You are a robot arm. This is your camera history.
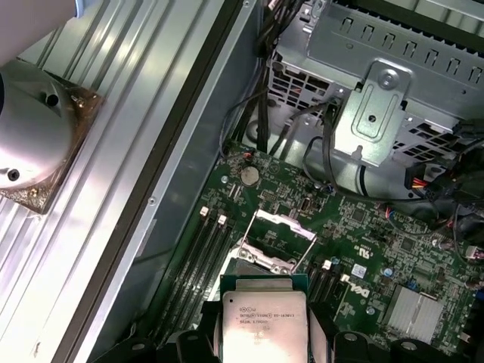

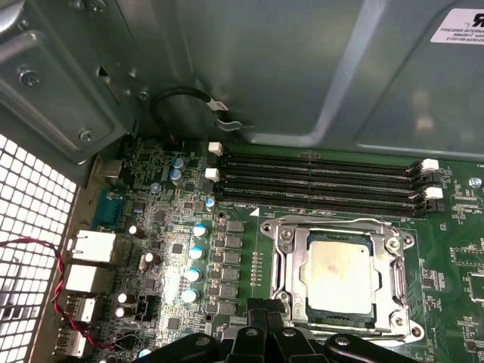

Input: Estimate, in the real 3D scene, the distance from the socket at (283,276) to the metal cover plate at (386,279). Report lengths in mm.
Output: approx. 64 millimetres
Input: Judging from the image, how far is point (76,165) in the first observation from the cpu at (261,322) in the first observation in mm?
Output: approx. 316 millimetres
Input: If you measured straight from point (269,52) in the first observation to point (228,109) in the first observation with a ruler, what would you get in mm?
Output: approx. 63 millimetres
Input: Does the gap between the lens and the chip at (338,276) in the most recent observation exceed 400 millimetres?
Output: no
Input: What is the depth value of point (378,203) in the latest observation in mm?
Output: approx. 206 millimetres
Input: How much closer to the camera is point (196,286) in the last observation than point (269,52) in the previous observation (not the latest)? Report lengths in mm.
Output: 82 millimetres
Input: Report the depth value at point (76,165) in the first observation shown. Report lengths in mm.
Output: approx. 361 millimetres
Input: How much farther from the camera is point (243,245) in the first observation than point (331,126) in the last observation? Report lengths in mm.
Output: 110 millimetres
